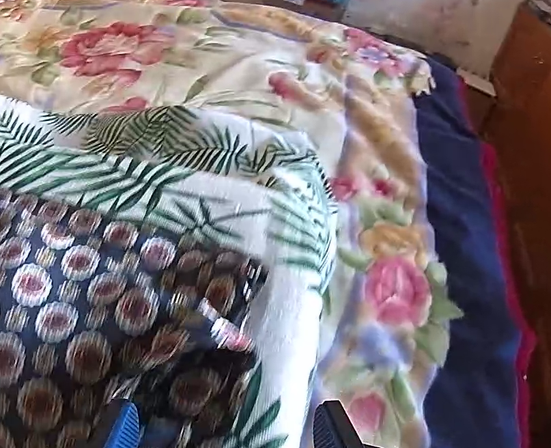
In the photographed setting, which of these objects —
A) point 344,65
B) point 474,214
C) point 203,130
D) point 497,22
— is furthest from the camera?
point 497,22

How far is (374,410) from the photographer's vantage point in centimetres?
42.5

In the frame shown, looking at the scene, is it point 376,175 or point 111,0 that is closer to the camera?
point 376,175

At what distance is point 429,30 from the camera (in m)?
1.57

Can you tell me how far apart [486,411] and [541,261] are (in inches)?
36.63

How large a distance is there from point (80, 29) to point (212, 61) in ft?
1.14

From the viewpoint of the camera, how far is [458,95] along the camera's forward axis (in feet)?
3.08

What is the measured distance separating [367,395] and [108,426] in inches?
15.87

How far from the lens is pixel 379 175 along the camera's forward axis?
643mm

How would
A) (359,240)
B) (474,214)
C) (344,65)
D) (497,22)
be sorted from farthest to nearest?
(497,22) > (344,65) > (474,214) > (359,240)

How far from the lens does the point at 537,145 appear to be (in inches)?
49.81

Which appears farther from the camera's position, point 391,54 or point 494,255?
point 391,54

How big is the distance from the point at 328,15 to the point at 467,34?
63.1cm

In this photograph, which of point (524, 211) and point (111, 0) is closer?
point (111, 0)

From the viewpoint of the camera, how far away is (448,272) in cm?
56.6

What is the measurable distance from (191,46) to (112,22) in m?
0.23

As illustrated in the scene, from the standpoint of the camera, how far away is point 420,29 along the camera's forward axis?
157.0cm

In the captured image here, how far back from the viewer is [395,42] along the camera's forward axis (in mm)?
1617

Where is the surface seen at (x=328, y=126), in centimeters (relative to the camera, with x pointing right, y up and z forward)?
(8.8, 16.3, 69.8)

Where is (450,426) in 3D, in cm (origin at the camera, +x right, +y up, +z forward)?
(21.0, -22.3, 42.6)

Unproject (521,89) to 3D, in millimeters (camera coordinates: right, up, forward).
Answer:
(951, 561, 1399)

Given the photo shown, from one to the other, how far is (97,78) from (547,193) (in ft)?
4.24

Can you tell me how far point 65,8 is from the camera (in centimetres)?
90.9
